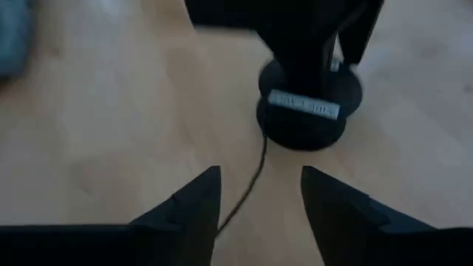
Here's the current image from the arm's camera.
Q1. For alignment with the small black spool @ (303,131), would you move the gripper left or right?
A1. Right

